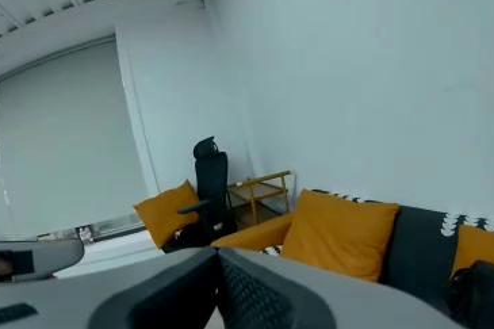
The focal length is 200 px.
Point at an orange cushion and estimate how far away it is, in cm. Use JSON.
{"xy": [159, 213], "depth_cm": 149.0}
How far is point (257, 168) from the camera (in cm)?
183.2
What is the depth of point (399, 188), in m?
0.593
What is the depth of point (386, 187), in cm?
65.1
